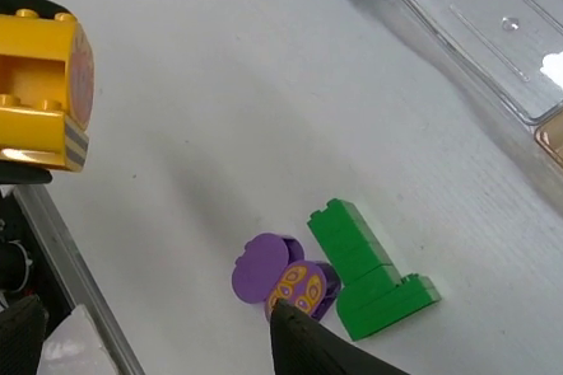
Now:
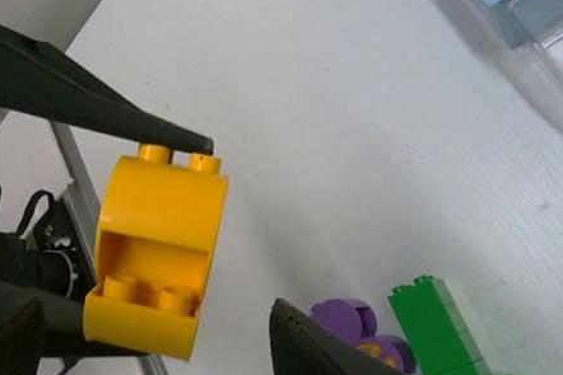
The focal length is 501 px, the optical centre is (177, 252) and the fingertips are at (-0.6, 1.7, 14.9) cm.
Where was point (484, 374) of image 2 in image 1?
[394, 275]
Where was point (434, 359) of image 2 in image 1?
[351, 267]
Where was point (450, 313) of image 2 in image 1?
[359, 227]
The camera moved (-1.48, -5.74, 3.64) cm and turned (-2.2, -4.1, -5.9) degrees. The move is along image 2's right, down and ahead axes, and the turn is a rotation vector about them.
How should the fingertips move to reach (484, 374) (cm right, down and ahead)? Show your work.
Same point in image 1: (394, 275)
Lens distortion: small
Without the rotation = (394, 275) rotated by (2.2, 4.1, 5.9) degrees = (435, 281)
Disparity in y = 281 - 374 = -93 px
Pixels from centre = 281 - 252 = 29 px
Depth = (focal length * move down - pixels from centre * move ahead) / disparity = (501 * (-5.74) - 29 * 3.64) / (-93) = (-2875.74 - 105.56) / (-93) = -2981.3 / (-93) = 32.1 cm
Right of the camera ≈ 19.9 cm
Down from the camera ≈ 7.9 cm
Offset = (right, down, depth) - fingertips = (19.9, 7.9, 32.1) - (-0.6, 1.7, 14.9) = (20.5, 6.2, 17.2) cm
Would closing now pinch that exact spot? no
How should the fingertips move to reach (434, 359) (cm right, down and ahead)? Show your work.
Same point in image 1: (351, 267)
Lens distortion: small
Without the rotation = (351, 267) rotated by (2.2, 4.1, 5.9) degrees = (390, 268)
Disparity in y = 268 - 359 = -91 px
Pixels from centre = 268 - 252 = 16 px
Depth = (focal length * move down - pixels from centre * move ahead) / disparity = (501 * (-5.74) - 16 * 3.64) / (-91) = (-2875.74 - 58.24) / (-91) = -2933.98 / (-91) = 32.2 cm
Right of the camera ≈ 16.7 cm
Down from the camera ≈ 6.9 cm
Offset = (right, down, depth) - fingertips = (16.7, 6.9, 32.2) - (-0.6, 1.7, 14.9) = (17.3, 5.2, 17.3) cm
Would closing now pinch that exact spot? no
